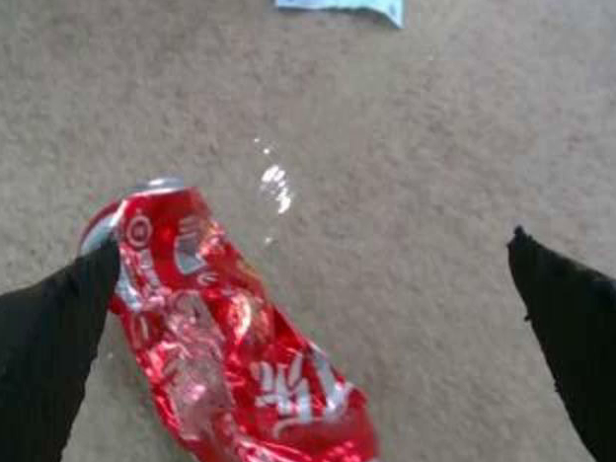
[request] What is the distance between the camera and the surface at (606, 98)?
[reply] It's 33.7 centimetres away.
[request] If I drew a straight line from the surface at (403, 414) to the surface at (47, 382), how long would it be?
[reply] 17.1 centimetres
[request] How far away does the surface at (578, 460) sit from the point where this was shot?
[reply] The surface at (578, 460) sits about 22.6 centimetres away.
